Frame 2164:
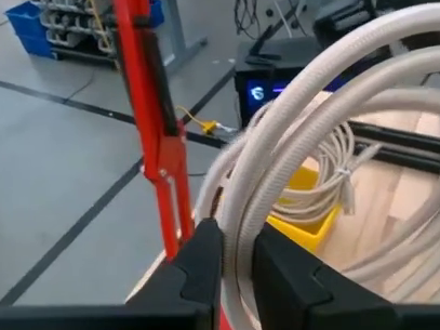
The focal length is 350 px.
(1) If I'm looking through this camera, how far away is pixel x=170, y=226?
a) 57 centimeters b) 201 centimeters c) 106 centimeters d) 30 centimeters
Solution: d
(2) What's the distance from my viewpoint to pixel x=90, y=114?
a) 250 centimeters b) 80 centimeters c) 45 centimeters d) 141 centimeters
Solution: a
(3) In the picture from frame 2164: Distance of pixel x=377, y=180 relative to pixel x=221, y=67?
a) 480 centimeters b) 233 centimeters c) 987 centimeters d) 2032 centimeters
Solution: b
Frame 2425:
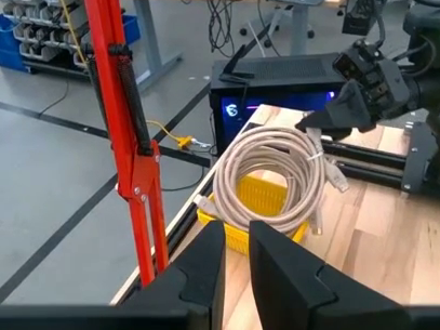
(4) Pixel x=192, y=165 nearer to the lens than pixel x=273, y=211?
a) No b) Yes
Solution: a
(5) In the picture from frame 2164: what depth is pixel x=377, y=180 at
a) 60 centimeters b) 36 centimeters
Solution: a
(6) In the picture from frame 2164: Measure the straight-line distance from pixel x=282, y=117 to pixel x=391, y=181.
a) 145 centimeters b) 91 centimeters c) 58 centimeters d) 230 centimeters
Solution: c
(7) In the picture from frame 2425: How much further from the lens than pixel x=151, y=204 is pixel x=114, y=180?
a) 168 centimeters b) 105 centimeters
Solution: a
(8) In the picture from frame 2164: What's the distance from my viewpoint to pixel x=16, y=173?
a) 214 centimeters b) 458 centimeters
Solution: a
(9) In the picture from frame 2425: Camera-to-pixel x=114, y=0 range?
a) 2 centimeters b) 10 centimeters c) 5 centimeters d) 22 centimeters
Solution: d
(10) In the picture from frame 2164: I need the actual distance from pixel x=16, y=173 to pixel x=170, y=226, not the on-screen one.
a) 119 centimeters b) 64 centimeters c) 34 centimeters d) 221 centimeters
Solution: d
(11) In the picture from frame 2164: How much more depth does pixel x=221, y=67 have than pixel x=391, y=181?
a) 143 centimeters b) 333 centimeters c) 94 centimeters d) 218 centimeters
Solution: d
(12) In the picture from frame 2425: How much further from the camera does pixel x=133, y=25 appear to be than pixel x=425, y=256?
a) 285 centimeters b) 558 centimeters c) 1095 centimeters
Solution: a
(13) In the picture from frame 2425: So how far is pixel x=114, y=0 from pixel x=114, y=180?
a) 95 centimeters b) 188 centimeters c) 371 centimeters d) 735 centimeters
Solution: b
